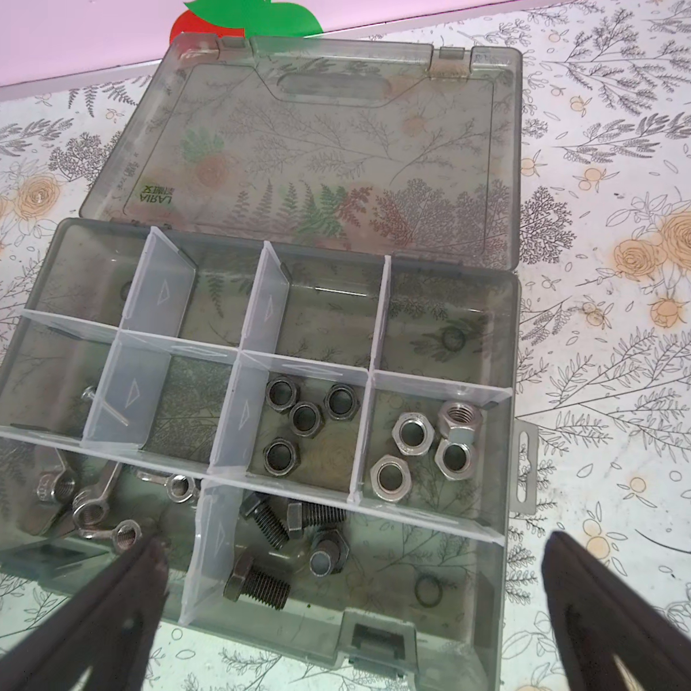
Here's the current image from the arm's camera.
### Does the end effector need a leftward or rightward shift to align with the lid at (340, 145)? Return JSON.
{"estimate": "left"}

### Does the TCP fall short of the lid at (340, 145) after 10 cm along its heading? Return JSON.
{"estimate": true}

